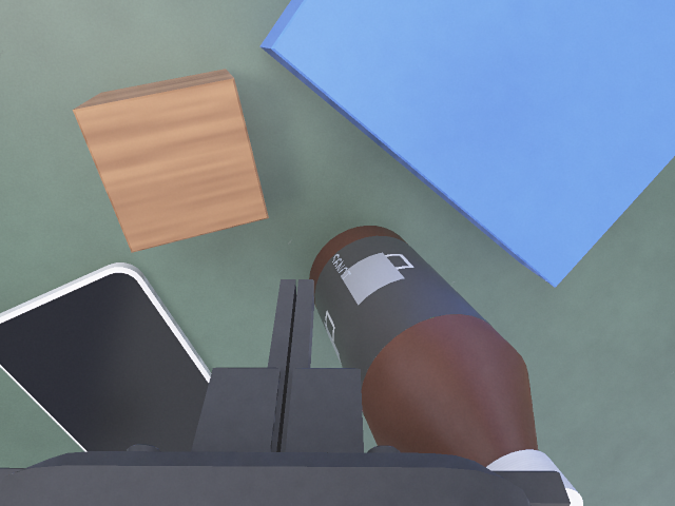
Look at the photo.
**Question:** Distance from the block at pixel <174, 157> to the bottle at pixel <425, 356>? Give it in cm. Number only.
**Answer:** 11

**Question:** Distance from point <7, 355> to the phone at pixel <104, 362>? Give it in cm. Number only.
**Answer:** 4

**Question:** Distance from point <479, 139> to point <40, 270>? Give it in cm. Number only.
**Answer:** 21

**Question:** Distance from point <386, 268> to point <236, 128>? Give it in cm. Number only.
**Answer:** 9

